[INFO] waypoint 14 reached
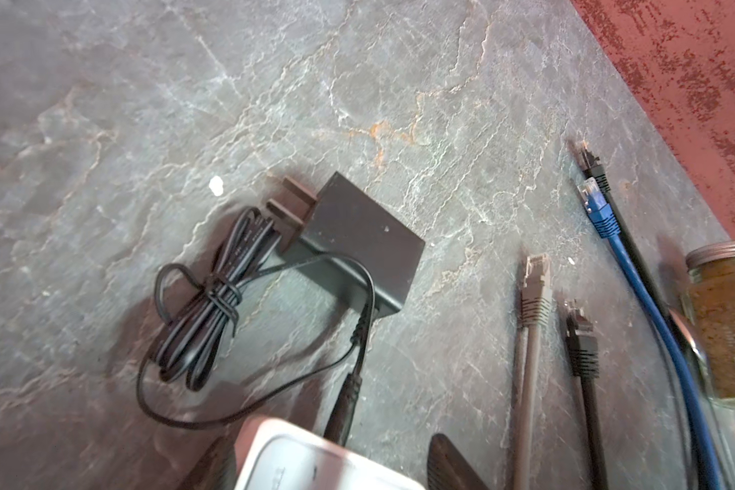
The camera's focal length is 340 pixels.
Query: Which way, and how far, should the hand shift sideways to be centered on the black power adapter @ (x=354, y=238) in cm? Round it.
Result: right 1 cm
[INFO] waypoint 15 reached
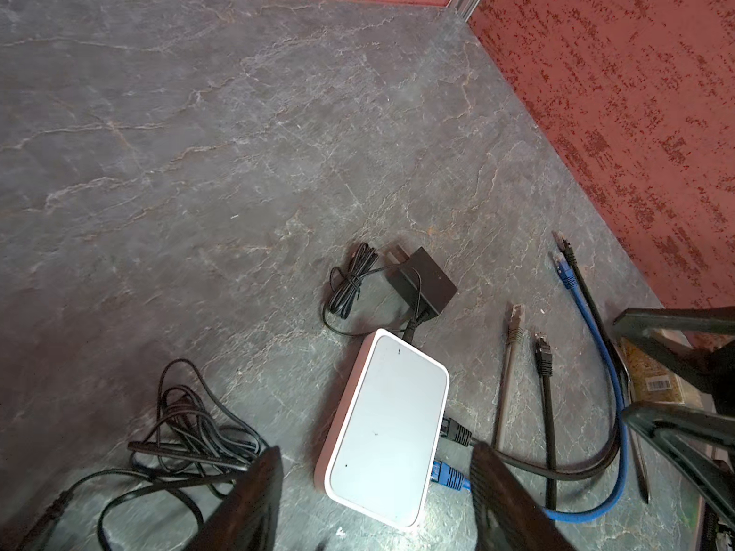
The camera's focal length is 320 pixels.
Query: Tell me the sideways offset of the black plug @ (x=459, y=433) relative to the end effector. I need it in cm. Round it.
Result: right 7 cm
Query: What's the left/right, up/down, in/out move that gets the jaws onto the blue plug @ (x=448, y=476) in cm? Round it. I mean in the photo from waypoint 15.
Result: right 5 cm, then down 13 cm, then forward 8 cm
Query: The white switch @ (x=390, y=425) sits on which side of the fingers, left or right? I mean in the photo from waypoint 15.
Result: right
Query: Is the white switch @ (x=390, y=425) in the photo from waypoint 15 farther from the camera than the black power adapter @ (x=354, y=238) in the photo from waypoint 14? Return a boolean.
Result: true
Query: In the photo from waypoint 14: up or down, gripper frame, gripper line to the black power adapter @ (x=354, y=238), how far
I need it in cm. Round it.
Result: up 4 cm
